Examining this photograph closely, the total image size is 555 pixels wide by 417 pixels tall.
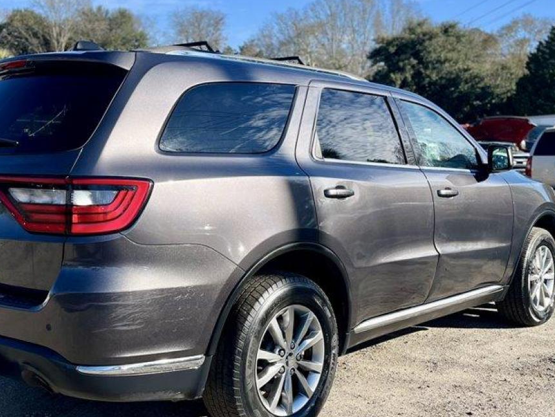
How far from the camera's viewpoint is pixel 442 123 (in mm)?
4799

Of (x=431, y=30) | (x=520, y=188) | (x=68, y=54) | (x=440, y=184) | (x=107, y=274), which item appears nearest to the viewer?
(x=107, y=274)

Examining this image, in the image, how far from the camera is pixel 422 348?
4925mm

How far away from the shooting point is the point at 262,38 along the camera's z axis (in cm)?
5726

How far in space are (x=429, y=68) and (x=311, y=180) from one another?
40.2m

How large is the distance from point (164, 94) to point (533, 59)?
42619 mm

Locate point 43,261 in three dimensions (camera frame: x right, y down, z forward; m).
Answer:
(-0.94, 0.21, 2.68)

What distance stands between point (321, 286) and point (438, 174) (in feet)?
4.26

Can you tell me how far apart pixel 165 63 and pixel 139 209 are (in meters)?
0.74

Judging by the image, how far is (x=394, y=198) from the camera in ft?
12.8

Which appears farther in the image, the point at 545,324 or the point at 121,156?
the point at 545,324

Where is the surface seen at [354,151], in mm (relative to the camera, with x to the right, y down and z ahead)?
(426, -322, 3823)

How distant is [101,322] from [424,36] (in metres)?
41.8

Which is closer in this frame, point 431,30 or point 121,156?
point 121,156

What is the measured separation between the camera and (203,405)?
351cm

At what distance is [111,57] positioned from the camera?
296 cm

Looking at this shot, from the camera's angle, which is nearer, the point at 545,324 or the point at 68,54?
the point at 68,54

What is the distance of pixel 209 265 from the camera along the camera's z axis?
2.86 meters

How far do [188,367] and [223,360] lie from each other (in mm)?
194

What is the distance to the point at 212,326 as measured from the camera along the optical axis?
292cm

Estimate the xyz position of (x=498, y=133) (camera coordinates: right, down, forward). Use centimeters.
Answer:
(727, -249, 2285)

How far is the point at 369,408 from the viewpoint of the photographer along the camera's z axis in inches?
149

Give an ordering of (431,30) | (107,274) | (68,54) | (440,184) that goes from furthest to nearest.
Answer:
(431,30) → (440,184) → (68,54) → (107,274)
